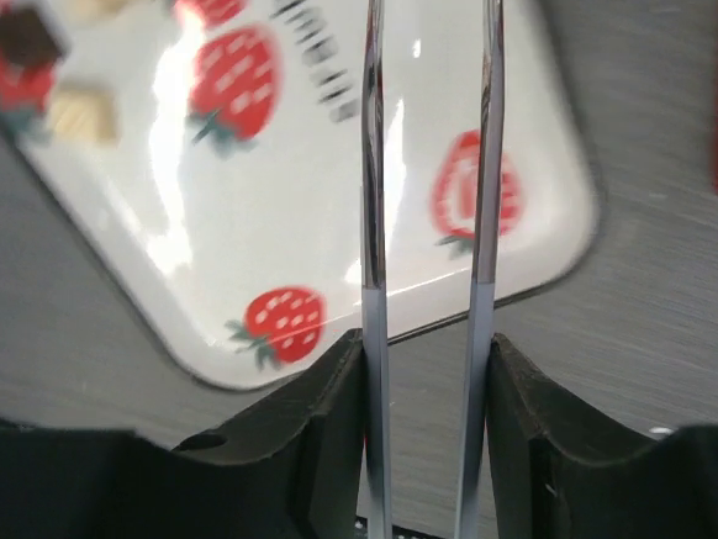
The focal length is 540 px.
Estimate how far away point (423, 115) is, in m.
0.269
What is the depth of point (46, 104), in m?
0.269
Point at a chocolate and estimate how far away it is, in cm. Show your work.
Position in the image: (17, 32)
Opposite edges: (2, 54), (45, 26)
Size in the image = sqrt((45 - 2)^2 + (54 - 26)^2) = 51 px
Physical size: about 2.5 cm
Distance = focal length * physical size / size in the image = 540 * 2.5 / 51 = 26.5 cm
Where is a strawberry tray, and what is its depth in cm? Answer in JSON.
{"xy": [211, 202], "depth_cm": 29.1}
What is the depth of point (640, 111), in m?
0.269
